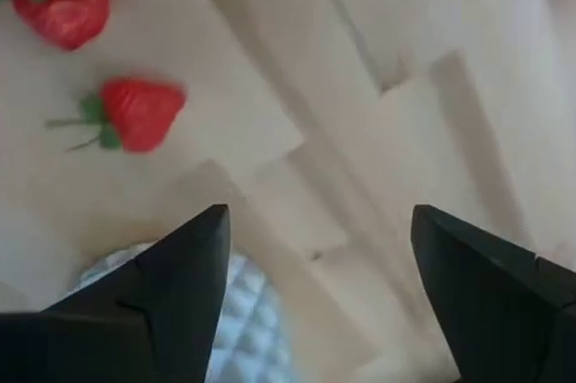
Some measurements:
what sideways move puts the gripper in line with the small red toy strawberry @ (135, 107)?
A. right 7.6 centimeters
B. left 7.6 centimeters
B.
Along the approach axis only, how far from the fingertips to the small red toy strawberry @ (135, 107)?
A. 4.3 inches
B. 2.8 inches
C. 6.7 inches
B.
